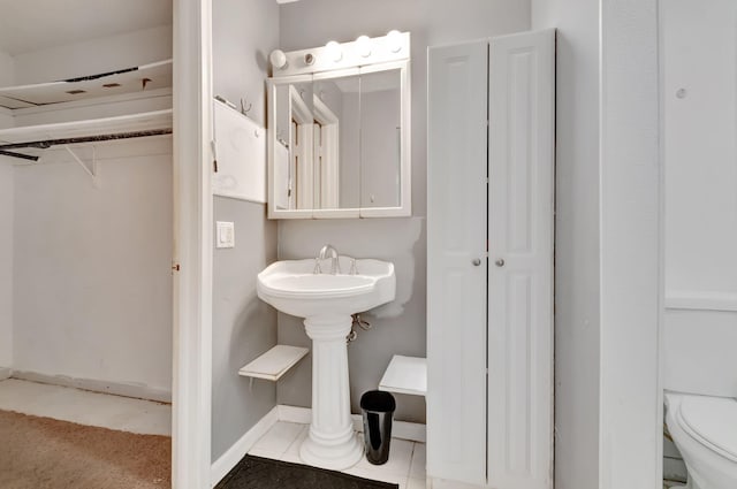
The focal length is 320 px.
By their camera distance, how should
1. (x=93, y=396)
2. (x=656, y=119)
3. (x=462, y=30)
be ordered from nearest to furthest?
1. (x=656, y=119)
2. (x=462, y=30)
3. (x=93, y=396)

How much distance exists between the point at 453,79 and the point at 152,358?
2420 millimetres

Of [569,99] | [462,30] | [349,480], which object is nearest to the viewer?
[569,99]

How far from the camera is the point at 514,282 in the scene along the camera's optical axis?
1.21 metres

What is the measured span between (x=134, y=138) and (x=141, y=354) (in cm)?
142

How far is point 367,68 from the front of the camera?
1.72 meters

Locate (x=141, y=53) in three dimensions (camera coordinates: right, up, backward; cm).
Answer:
(-146, 123, -204)

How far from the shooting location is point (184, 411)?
1277 mm

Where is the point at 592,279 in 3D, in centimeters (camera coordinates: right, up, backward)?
(64, -10, -90)

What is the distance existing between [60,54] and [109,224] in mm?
1232

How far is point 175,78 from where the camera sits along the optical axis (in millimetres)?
1288

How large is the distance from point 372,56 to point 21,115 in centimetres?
263

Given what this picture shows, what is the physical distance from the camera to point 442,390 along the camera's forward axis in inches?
50.3

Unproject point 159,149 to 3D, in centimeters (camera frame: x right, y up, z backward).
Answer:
(-135, 62, -204)

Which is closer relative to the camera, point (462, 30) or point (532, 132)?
point (532, 132)

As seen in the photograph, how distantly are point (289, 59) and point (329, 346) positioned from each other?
1.60 m

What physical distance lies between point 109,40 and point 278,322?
7.07 feet

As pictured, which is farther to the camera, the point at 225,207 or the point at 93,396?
the point at 93,396

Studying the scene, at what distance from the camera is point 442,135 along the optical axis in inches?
50.1

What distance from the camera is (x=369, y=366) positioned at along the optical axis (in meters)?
1.79

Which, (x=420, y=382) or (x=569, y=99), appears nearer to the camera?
(x=569, y=99)

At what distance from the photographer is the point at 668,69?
128 centimetres

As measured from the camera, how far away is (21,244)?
7.73ft
